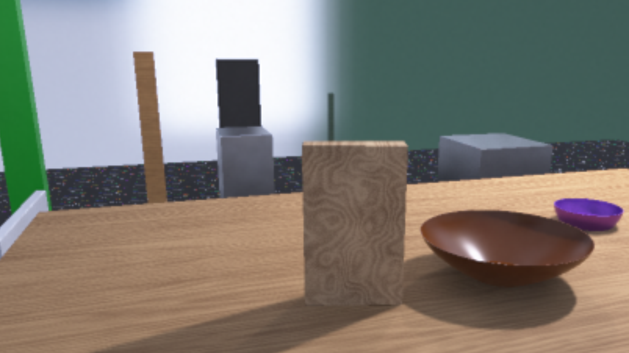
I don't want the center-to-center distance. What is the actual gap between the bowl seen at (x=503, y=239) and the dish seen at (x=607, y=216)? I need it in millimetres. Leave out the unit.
172
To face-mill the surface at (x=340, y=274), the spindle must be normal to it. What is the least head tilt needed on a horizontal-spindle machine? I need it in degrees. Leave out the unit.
0
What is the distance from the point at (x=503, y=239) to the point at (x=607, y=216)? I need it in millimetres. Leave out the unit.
258
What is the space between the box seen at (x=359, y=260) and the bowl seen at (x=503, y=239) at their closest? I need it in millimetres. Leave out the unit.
51
